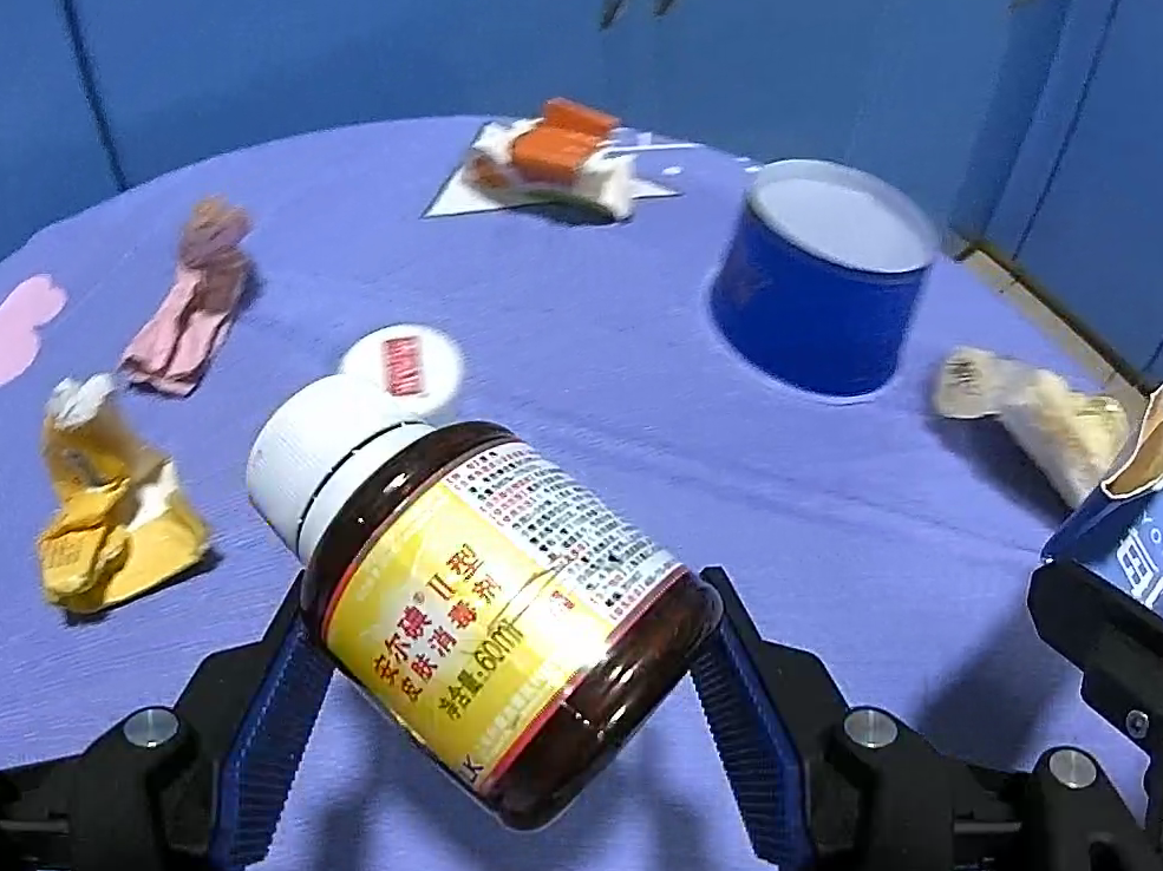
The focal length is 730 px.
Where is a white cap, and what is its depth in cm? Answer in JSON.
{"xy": [338, 431], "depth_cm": 10.3}
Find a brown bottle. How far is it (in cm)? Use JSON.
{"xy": [469, 585], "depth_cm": 8.3}
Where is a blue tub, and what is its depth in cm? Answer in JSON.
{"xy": [817, 287], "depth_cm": 21.5}
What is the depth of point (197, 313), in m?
0.252
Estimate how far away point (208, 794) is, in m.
0.066
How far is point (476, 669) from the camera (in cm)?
8.0
